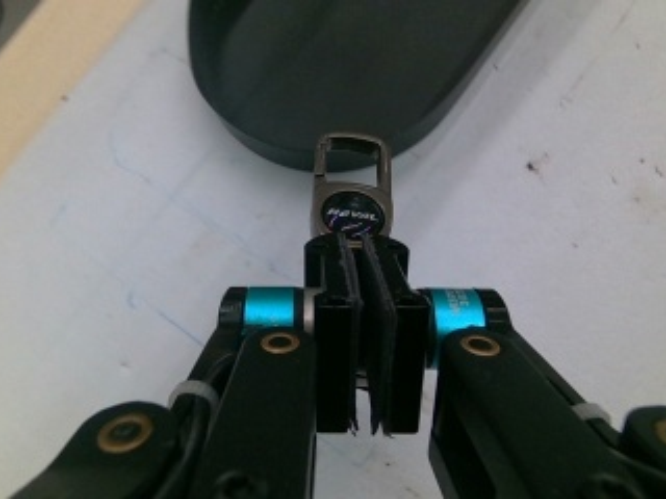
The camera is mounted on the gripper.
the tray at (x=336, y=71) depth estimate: 0.248 m
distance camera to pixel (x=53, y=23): 0.295 m
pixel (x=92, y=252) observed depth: 0.242 m
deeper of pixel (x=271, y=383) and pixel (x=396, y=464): pixel (x=396, y=464)
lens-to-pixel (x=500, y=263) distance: 0.224 m
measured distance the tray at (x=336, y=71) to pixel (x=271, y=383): 0.219 m
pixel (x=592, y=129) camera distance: 0.233 m
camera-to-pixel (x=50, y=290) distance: 0.240 m
